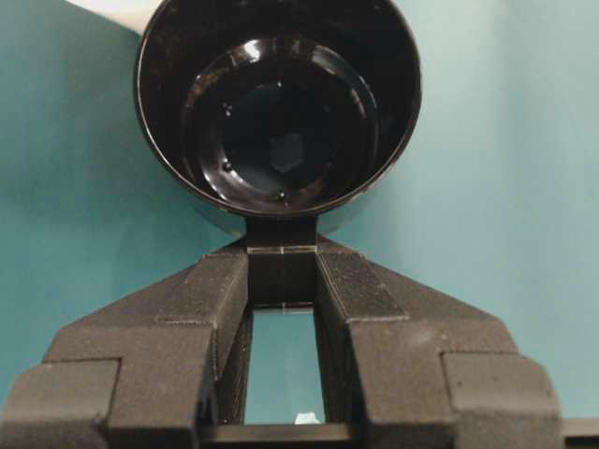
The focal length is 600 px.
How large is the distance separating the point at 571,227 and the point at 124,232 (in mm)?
148

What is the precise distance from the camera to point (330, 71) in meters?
0.175

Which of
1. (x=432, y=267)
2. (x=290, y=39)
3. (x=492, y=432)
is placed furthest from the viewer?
(x=432, y=267)

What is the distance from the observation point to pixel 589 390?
0.609ft

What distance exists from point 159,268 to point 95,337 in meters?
0.108

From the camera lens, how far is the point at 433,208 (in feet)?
0.650

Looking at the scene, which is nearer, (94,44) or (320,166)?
(320,166)

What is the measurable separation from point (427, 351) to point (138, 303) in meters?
0.051

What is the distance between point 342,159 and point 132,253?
3.02 inches

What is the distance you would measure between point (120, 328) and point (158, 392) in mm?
17

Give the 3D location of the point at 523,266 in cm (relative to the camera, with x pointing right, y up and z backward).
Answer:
(7.7, -1.5, -19.4)

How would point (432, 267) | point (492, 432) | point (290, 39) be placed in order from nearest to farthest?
1. point (492, 432)
2. point (290, 39)
3. point (432, 267)

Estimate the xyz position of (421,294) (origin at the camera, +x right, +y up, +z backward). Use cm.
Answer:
(2.4, -1.4, -10.9)

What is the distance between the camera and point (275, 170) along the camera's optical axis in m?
0.179

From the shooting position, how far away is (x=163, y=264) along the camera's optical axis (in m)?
0.197

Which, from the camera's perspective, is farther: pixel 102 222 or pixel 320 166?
pixel 102 222

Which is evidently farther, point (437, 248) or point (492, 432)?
point (437, 248)

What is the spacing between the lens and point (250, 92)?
0.180 m

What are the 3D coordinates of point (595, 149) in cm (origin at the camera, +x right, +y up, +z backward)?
(10.4, 2.4, -20.0)

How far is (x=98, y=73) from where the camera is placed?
8.30 inches

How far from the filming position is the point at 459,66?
207mm

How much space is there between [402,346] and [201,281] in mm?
46

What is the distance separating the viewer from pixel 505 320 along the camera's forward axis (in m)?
0.190
